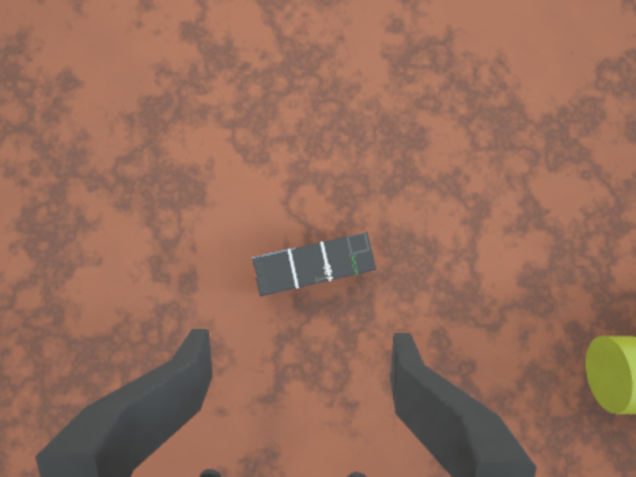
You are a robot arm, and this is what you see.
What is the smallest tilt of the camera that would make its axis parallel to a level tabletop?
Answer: 86°
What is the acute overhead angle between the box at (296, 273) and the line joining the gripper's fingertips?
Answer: 14°
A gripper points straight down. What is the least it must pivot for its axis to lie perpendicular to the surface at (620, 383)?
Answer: 90°
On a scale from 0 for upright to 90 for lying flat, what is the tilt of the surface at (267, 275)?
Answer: 90°
